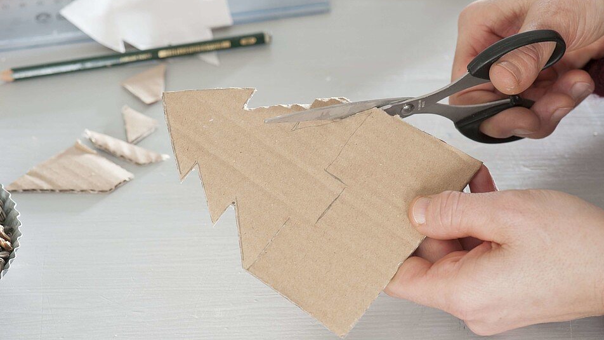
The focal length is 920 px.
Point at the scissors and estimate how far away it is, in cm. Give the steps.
Location: (433, 99)
Edges: (265, 122), (563, 55)
Size in the image = √((563 − 265)² + (122 − 55)²) = 305 px
Physical size ≈ 15.3 cm
Depth = focal length × physical size / size in the image = 920 × 15.3 / 305 = 46.2 cm
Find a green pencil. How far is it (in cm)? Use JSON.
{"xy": [131, 58], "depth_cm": 57.1}
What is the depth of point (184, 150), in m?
0.44
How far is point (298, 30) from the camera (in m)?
0.60
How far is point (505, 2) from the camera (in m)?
0.51
